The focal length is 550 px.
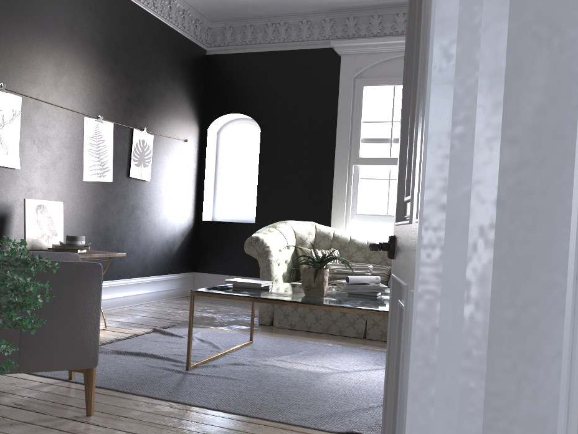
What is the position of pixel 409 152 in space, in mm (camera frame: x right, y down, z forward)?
(364, -194, 1671)

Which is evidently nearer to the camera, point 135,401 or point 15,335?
point 15,335

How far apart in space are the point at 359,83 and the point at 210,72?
2.24 metres

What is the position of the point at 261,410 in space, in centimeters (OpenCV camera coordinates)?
(-16, 108, 306)

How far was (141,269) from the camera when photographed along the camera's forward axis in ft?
22.3

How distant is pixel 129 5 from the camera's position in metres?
6.38

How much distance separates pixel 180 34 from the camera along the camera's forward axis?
7386mm

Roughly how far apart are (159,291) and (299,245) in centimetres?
203

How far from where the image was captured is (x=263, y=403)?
3178 mm

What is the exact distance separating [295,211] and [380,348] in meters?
2.90

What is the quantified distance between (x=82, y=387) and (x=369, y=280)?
210 centimetres

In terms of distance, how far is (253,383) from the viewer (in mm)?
3591

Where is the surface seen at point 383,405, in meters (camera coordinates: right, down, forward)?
(0.31, 0.60, 1.76)

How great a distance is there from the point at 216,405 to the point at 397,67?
518cm

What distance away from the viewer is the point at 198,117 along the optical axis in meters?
7.91

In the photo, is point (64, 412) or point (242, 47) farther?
point (242, 47)

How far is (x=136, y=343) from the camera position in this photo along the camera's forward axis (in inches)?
179

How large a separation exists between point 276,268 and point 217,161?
292 cm

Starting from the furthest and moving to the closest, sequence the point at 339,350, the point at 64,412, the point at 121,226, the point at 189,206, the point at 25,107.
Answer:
1. the point at 189,206
2. the point at 121,226
3. the point at 25,107
4. the point at 339,350
5. the point at 64,412

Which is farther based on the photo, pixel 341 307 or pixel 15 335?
pixel 341 307

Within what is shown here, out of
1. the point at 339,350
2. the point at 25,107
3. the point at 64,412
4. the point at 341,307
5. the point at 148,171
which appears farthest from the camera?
the point at 148,171

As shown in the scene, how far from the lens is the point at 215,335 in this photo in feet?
16.6

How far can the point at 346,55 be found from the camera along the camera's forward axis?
23.6 feet
